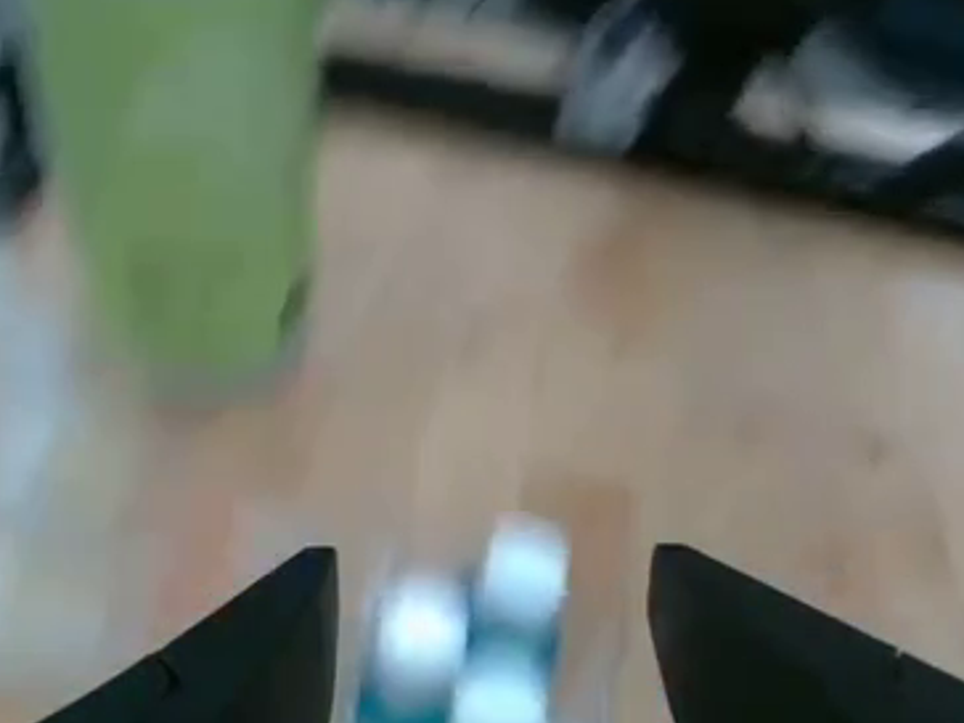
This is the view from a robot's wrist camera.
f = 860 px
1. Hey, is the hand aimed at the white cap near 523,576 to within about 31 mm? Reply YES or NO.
NO
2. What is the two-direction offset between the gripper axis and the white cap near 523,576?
right by 19 mm, down by 57 mm
